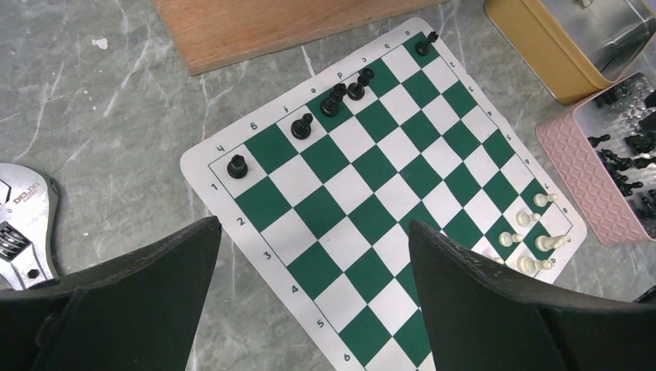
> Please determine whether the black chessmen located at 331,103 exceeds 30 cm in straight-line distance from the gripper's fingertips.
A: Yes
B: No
B
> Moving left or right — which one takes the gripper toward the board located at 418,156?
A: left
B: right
B
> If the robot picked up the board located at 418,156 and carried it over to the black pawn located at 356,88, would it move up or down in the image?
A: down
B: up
B
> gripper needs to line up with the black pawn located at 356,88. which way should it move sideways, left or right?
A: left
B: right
B
